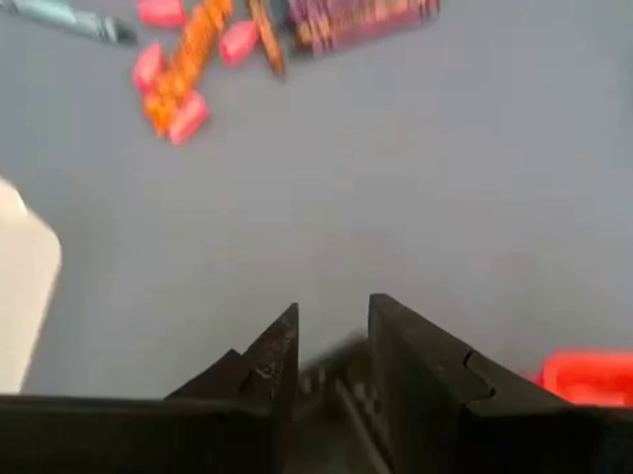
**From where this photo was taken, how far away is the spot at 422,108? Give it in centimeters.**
24.0

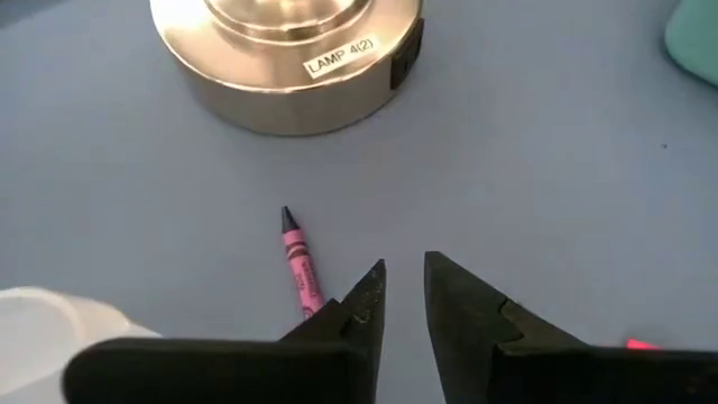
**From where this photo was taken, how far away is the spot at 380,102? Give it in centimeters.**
18.0

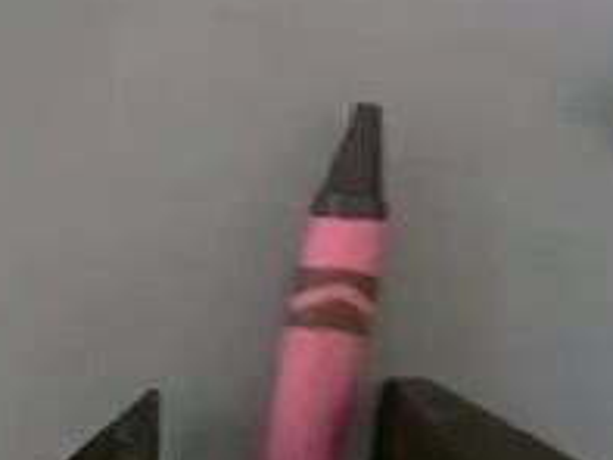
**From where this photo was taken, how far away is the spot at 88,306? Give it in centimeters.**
9.6

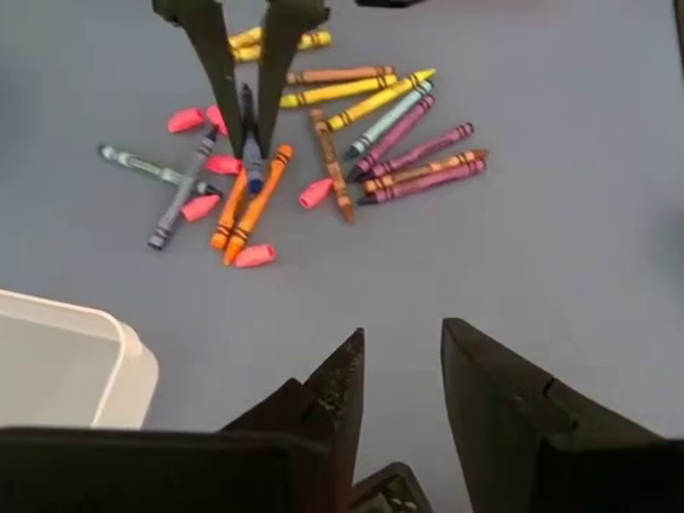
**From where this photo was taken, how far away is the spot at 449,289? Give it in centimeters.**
29.1

